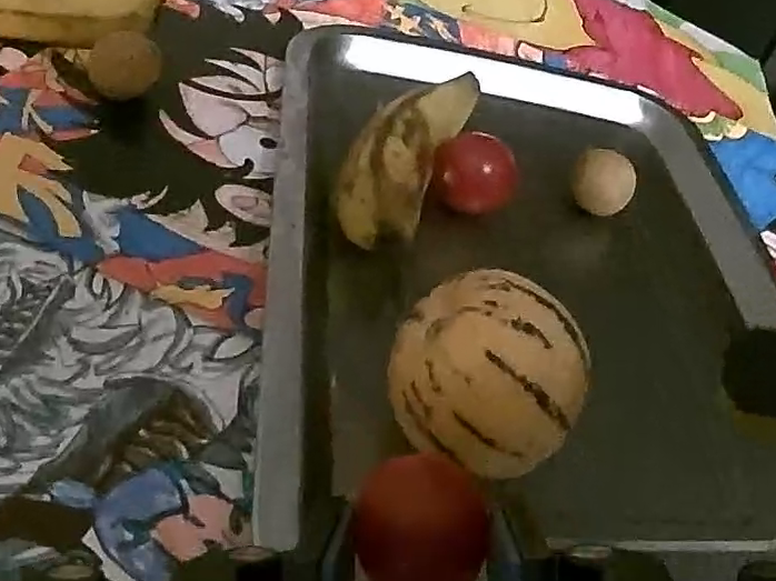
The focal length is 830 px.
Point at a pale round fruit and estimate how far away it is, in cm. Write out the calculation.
Pixel: (604, 181)
Edges: (593, 216), (614, 151)
Size in the image = √((614 - 593)² + (216 - 151)²) = 68 px
Physical size ≈ 2.8 cm
Distance = focal length × physical size / size in the image = 830 × 2.8 / 68 = 34.2 cm
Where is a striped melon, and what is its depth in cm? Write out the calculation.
Pixel: (487, 370)
Edges: (398, 327), (579, 415)
Size in the image = √((579 - 398)² + (415 - 327)²) = 201 px
Physical size ≈ 4.9 cm
Distance = focal length × physical size / size in the image = 830 × 4.9 / 201 = 20.2 cm
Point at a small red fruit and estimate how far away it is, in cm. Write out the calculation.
Pixel: (476, 173)
Edges: (476, 131), (476, 216)
Size in the image = 216 - 131 = 85 px
Physical size ≈ 3.1 cm
Distance = focal length × physical size / size in the image = 830 × 3.1 / 85 = 30.3 cm
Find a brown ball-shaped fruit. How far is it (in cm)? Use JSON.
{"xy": [126, 64], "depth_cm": 27.8}
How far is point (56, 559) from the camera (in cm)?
15.7
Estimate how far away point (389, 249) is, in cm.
27.6
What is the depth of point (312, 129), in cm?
31.0
